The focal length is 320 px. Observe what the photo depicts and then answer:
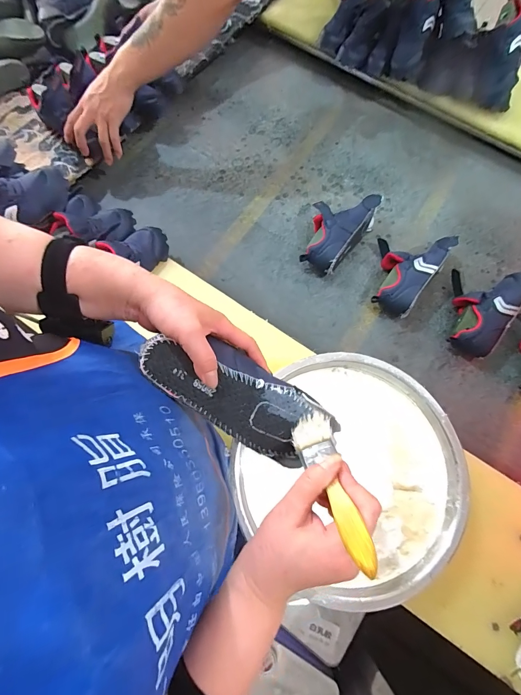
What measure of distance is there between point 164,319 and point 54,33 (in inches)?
36.00

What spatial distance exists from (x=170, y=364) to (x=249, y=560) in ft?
0.60

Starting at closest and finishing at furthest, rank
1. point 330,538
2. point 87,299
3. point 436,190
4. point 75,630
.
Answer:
1. point 75,630
2. point 330,538
3. point 87,299
4. point 436,190

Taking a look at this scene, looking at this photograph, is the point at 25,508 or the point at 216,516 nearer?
the point at 25,508

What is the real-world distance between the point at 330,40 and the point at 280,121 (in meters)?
0.25

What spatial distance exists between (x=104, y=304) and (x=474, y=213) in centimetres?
85.6

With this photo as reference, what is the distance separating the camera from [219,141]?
2.684 feet

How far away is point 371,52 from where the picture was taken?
0.81 meters

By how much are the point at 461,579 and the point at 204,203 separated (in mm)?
876

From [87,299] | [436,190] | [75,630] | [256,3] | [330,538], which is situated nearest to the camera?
[75,630]

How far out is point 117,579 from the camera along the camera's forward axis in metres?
0.17

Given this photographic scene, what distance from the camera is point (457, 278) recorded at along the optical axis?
27.88 inches

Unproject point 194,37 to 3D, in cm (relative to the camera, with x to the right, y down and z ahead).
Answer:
(-11.8, -55.3, 57.7)

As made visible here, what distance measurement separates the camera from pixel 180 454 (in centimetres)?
29.3

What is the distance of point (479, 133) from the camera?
0.83m

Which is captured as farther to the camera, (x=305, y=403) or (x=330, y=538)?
(x=305, y=403)

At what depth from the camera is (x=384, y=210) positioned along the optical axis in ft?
2.54

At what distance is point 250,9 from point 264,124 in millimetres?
333

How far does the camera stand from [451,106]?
821 millimetres

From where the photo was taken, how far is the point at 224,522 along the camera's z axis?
33.8 cm

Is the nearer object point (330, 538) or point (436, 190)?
point (330, 538)

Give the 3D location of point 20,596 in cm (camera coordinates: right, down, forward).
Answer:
(-9.9, 10.3, 13.4)

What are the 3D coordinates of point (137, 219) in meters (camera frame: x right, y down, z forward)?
(-0.275, -0.286, 0.724)
